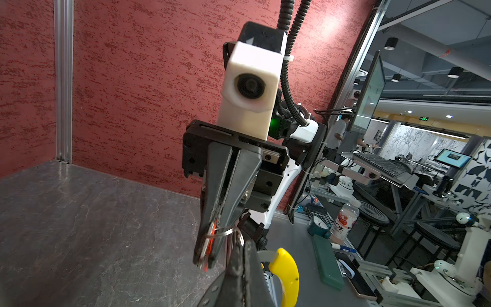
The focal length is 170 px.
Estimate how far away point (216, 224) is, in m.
0.113
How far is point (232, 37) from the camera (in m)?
0.631
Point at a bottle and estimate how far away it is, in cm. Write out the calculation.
Location: (348, 214)
Opposite edges: (333, 242), (356, 199)
Span in the image = √((356 − 333)² + (242 − 199)²) = 49 px
Physical span ≈ 20.1 cm
Depth = focal length × physical span / span in the image = 170 × 20.1 / 49 = 69.7 cm
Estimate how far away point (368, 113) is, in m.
0.687
